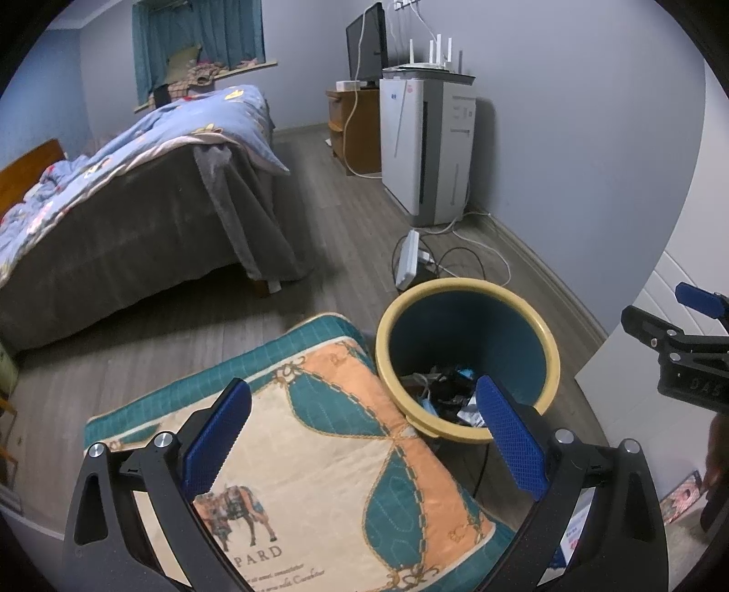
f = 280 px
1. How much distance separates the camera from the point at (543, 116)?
54.9 cm
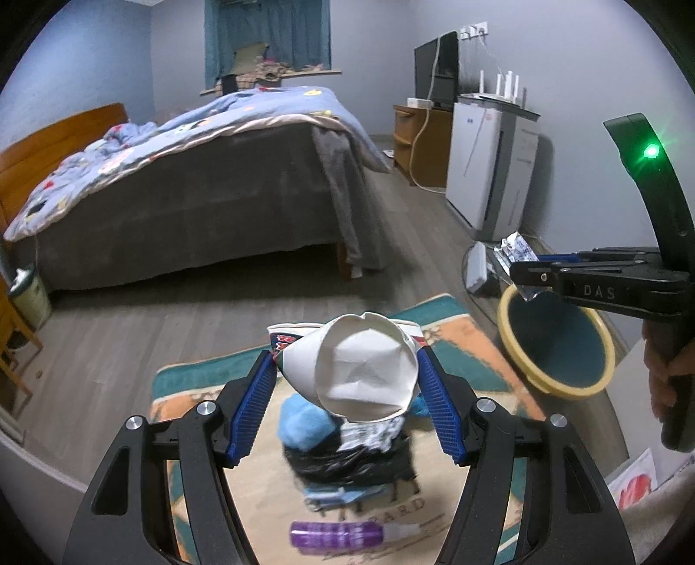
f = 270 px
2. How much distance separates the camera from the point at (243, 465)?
24.4 cm
